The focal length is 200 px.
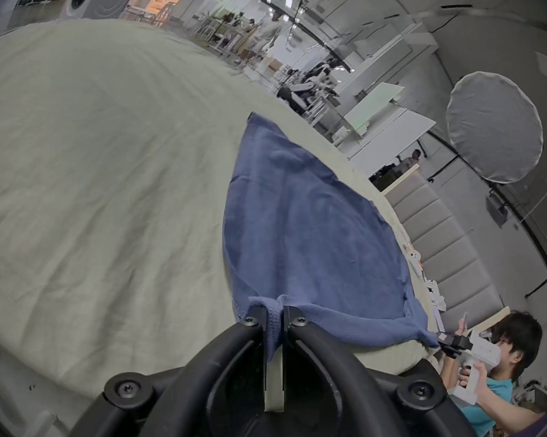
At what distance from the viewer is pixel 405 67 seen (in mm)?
4078

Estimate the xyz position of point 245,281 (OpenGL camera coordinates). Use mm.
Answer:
(-22, -51, -155)

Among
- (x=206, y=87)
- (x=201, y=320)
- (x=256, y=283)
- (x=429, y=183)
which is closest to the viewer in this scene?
(x=201, y=320)

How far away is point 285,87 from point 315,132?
3.463 m

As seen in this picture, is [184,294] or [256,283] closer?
[184,294]

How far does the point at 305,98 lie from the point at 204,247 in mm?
4605

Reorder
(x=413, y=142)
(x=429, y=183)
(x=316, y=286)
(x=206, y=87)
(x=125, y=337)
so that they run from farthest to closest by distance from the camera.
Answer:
(x=413, y=142) > (x=429, y=183) > (x=206, y=87) > (x=316, y=286) > (x=125, y=337)

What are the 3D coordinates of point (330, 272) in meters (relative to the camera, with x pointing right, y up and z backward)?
(0.077, -0.072, -0.255)

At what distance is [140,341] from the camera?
0.081 meters

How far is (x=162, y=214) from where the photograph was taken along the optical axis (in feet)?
0.466

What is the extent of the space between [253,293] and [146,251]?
86 millimetres

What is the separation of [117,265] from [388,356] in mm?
363

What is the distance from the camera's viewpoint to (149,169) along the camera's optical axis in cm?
15.7

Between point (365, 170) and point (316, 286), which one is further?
point (365, 170)

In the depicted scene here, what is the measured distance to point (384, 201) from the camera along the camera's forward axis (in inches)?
48.44

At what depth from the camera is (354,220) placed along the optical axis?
0.446 meters

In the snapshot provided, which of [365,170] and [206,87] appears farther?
[365,170]

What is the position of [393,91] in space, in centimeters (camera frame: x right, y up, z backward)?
(250.6, 269.3, -317.1)

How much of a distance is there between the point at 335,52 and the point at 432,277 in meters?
7.425

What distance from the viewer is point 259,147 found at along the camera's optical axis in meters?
0.315

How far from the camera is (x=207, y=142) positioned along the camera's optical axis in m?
0.243

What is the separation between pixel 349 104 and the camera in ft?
16.281
